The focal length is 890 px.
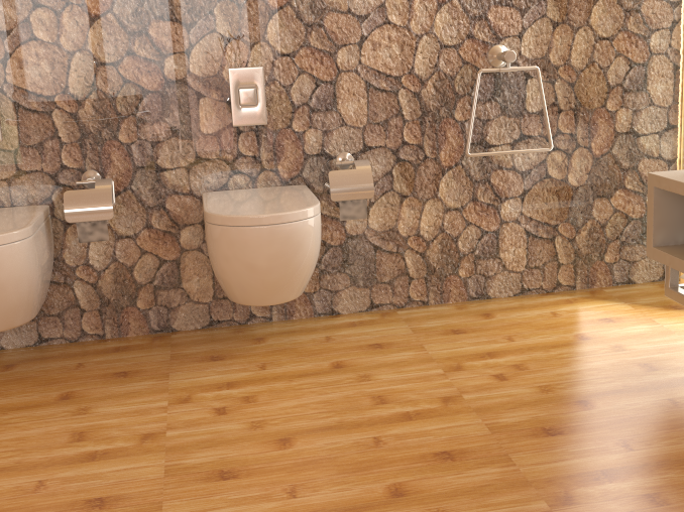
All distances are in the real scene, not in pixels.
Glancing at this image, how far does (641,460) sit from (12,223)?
193cm

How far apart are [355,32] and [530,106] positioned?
707mm

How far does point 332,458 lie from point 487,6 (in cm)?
176

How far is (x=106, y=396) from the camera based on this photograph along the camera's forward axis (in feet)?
8.92

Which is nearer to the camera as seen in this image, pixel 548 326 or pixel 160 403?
pixel 160 403

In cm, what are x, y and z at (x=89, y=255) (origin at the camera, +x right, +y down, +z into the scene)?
(-88, 0, 314)

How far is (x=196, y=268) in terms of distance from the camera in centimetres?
321

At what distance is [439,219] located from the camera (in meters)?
3.32

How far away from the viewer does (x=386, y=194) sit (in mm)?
3265

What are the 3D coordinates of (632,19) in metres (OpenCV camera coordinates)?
(1.07, -0.88, 3.27)

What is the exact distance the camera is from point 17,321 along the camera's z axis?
2.83 m

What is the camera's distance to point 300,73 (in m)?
3.11

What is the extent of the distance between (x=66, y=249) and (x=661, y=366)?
2000mm

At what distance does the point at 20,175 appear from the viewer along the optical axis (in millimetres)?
3038

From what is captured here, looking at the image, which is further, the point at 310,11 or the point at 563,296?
the point at 563,296

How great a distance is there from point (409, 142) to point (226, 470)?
148 centimetres

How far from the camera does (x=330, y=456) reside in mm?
2256

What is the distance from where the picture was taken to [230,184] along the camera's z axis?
3.16m

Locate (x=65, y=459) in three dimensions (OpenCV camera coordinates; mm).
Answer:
(-709, 520, 2325)

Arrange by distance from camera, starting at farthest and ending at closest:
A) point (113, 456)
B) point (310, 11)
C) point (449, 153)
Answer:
point (449, 153) > point (310, 11) > point (113, 456)

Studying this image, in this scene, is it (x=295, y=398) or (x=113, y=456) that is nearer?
(x=113, y=456)

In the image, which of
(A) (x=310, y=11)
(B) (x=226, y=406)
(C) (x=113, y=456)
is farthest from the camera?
(A) (x=310, y=11)

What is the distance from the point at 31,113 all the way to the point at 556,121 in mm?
1859
